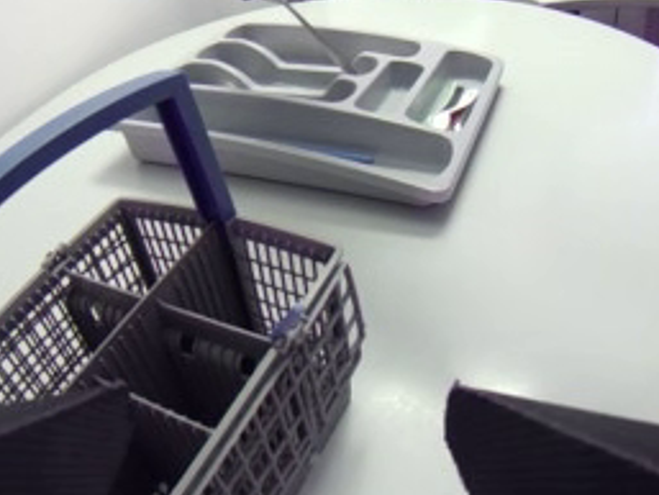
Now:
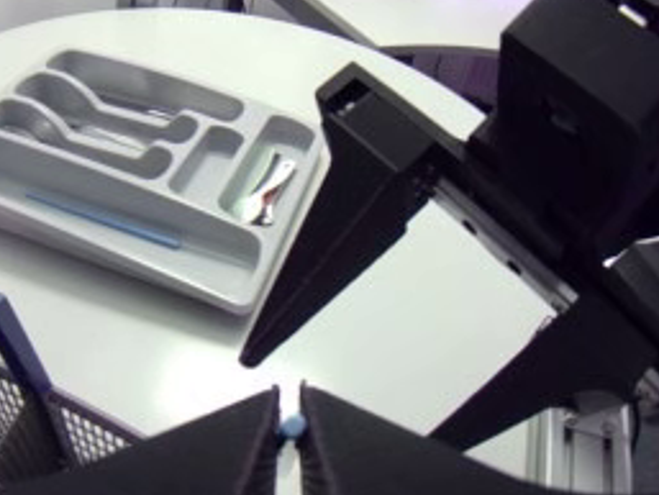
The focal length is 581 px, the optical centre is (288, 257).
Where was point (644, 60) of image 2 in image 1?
moved
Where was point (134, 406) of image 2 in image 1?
hidden
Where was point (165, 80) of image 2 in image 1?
[341, 35]
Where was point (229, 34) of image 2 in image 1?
[398, 7]
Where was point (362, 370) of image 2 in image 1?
[571, 253]
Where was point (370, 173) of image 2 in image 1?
moved
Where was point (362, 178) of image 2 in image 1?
moved
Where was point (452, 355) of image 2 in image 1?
out of view
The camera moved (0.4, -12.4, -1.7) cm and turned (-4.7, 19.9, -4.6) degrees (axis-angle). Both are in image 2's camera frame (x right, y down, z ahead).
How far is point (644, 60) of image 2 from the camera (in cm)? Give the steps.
Same point in image 1: it moved, so can't triangulate
Estimated depth ≈ 10.6 cm
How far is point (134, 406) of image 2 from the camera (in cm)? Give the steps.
Same point in image 1: hidden, so can't triangulate
Estimated depth ≈ 42.3 cm
